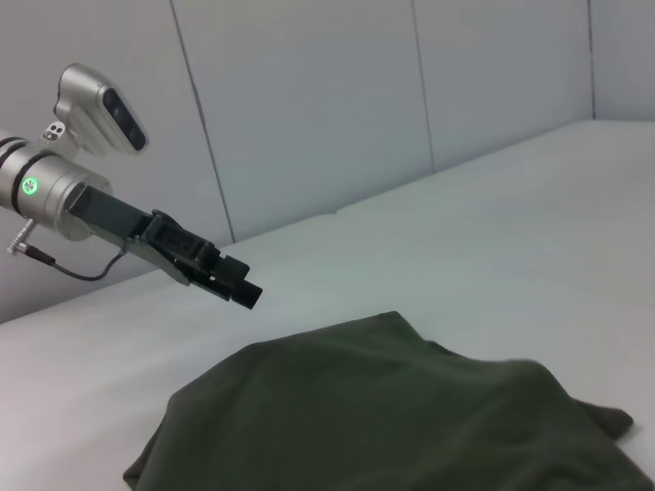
Tell me the depth offset from the point at (550,454) to the point at (15,450). (Unit: centimeters) Return JSON. -> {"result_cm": 12.0}
Tell me: the point at (413,38) or the point at (441,259), which is nearer the camera? Return JSON. -> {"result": "point at (441,259)"}
Which is nearest the camera out of the point at (35,169) and the point at (555,383)? Return JSON. -> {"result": "point at (555,383)"}
